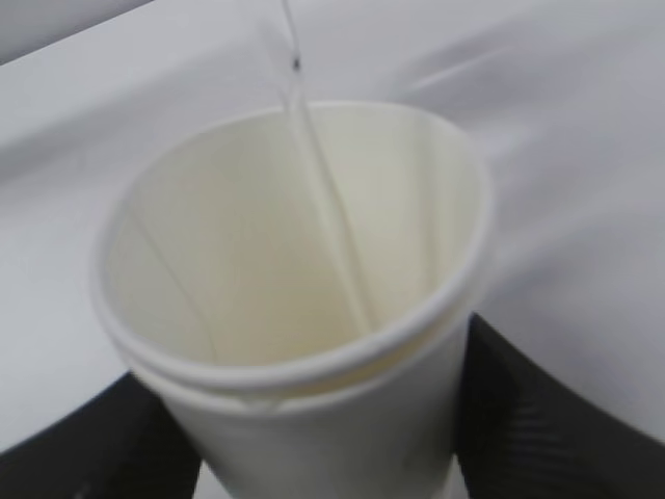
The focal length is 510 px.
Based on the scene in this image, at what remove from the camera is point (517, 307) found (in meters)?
0.18

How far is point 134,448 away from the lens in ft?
0.25

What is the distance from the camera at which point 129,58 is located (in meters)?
0.51

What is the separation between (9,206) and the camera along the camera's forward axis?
35.0 cm

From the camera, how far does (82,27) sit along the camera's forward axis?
22.81 inches

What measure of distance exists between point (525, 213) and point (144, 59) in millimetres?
411

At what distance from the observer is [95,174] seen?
0.35 metres

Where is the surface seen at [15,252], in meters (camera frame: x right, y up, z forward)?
(-0.190, -0.013, 0.305)

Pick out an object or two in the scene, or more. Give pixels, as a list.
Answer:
- cup (300, 342)

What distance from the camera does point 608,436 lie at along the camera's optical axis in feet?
0.24

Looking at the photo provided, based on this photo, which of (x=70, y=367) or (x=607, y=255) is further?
(x=70, y=367)

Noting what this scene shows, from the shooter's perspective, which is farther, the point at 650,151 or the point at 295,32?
the point at 295,32

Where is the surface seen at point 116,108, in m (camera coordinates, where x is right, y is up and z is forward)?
(-0.179, 0.100, 0.421)

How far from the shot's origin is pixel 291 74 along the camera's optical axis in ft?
1.23

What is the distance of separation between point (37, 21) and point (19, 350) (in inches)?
18.13

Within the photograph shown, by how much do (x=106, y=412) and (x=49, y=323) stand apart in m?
0.20

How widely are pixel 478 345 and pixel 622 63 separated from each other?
9.30 inches

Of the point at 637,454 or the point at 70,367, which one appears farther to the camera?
the point at 70,367
